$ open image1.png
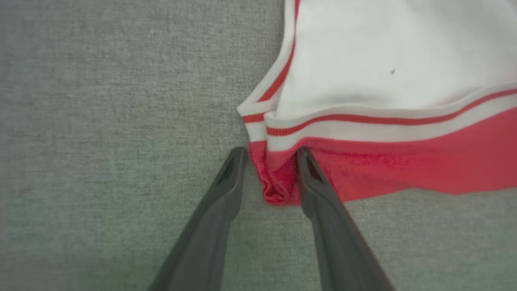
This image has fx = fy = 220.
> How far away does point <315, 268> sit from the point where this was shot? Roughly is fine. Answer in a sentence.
Its depth is about 10cm.
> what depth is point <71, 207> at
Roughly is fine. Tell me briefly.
9cm, roughly.
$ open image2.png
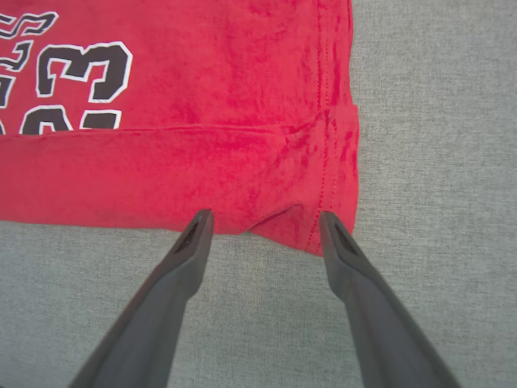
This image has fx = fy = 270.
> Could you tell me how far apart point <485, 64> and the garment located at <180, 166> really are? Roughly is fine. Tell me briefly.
Approximately 18cm.
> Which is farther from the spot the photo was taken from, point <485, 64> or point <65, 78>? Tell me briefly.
Point <65, 78>, I'd say.
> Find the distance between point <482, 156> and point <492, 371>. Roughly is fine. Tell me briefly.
Close to 11cm.
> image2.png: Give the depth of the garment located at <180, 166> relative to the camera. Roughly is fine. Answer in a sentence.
I'd say 16cm.
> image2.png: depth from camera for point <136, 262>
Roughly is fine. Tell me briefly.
16cm or so.
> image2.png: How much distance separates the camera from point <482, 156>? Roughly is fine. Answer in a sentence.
The depth is 14cm.
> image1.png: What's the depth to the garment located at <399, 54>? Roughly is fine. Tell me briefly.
Close to 10cm.
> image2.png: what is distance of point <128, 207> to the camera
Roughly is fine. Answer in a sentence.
It's about 16cm away.
